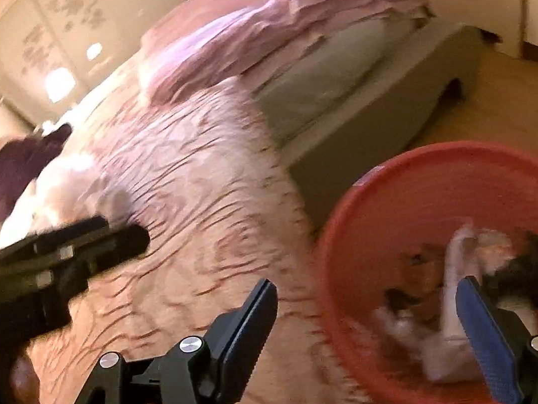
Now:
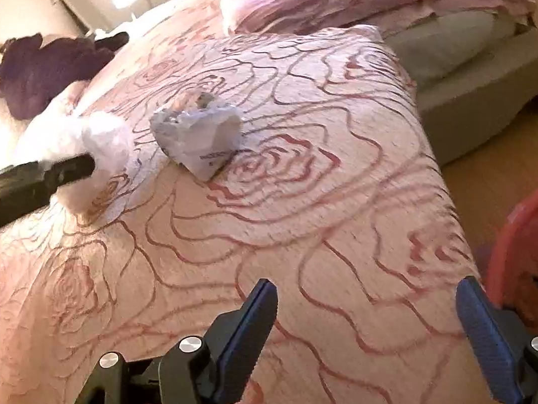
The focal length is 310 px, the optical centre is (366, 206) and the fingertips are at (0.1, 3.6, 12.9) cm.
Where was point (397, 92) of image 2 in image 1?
[233, 134]
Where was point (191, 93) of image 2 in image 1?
[99, 178]
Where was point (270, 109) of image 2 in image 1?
[149, 176]
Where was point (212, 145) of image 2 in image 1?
[112, 213]
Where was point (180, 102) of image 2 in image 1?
[93, 186]
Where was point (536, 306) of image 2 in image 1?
[415, 283]
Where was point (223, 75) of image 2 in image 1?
[126, 155]
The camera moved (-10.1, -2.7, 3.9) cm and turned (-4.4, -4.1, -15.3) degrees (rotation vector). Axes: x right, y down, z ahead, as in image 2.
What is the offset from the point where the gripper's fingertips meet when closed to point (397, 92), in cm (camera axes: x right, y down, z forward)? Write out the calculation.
Match in image 1: (233, 134)
Lens distortion: too large to triangulate
Depth ≈ 21.1 cm
Right of the camera ≈ 2.2 cm
Down from the camera ≈ -8.2 cm
Offset = (right, down, depth) - fingertips = (2.2, -8.2, 21.1) - (0.1, 3.6, 12.9) = (2.1, -11.8, 8.2) cm
If I closed now, would that point be between the fingertips? no
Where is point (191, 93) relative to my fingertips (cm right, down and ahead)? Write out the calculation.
Match in image 1: (99, 178)
Lens distortion: too large to triangulate
Depth ≈ 19.9 cm
Right of the camera ≈ -13.5 cm
Down from the camera ≈ -8.7 cm
Offset = (right, down, depth) - fingertips = (-13.5, -8.7, 19.9) - (0.1, 3.6, 12.9) = (-13.6, -12.3, 7.0) cm
If I closed now, would that point be between the fingertips? no
